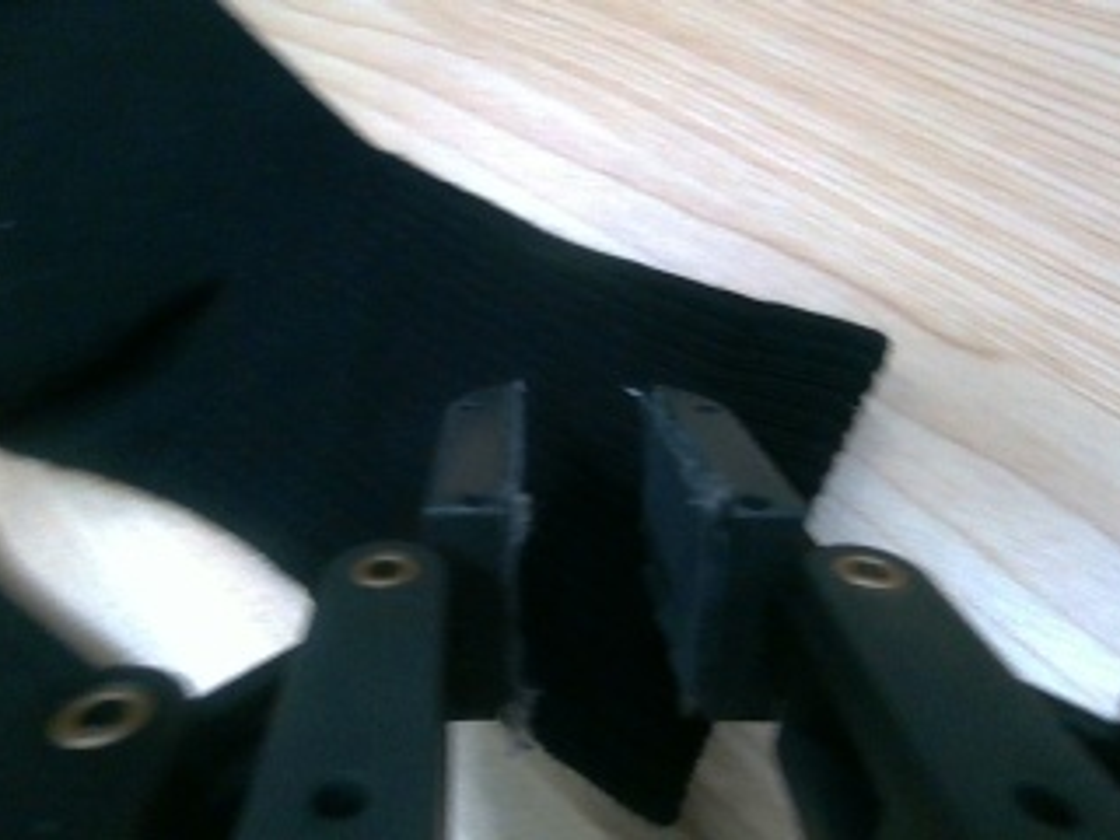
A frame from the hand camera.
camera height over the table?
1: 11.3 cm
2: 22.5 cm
1
